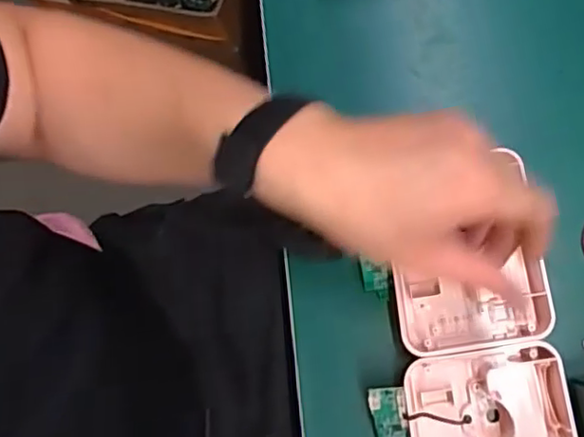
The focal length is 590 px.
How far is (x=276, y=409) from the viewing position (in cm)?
56.5

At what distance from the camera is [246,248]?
0.578m

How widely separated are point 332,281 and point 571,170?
21.9 cm

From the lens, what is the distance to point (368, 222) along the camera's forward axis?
289 millimetres

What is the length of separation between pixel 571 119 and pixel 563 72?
0.135 feet

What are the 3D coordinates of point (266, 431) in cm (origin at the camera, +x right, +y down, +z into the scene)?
(-1.7, 18.1, 56.0)

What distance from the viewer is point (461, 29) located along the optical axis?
464 millimetres

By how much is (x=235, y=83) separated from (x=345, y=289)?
0.593ft

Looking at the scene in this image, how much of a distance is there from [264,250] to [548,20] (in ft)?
1.083

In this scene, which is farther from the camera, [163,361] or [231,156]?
[163,361]

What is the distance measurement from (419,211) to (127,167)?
19.0 cm

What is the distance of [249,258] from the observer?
578 mm

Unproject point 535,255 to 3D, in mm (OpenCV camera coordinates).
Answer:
(133, 21, 313)

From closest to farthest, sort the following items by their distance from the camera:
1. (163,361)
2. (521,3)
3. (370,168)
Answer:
(370,168)
(521,3)
(163,361)

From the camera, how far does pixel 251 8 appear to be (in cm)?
110.0

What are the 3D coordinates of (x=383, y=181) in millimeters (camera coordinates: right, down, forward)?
(43, -18, 280)

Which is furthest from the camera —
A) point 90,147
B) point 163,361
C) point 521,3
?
point 163,361

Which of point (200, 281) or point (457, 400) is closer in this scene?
point (457, 400)

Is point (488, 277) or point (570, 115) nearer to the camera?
point (488, 277)

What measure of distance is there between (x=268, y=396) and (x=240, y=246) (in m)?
0.134

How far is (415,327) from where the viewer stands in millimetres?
418

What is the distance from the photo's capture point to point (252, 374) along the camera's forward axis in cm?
57.0

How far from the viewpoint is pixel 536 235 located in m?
0.295
